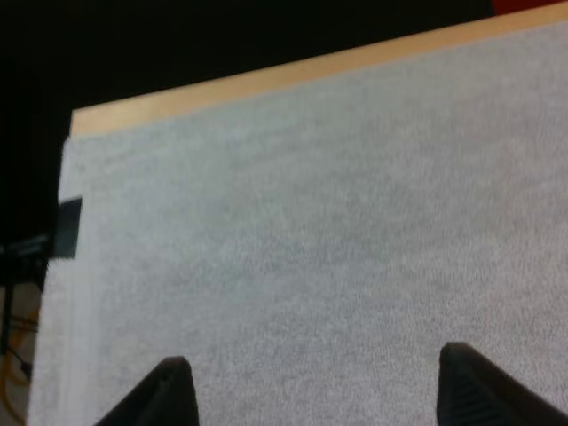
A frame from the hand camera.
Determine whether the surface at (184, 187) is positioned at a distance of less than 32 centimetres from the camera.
no
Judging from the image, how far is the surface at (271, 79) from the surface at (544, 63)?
27.8 centimetres
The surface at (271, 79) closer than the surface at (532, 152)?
no
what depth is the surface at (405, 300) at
41.2 centimetres
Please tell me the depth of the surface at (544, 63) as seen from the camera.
54.0 centimetres
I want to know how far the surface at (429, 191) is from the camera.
46.9 centimetres
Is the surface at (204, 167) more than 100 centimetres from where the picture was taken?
no
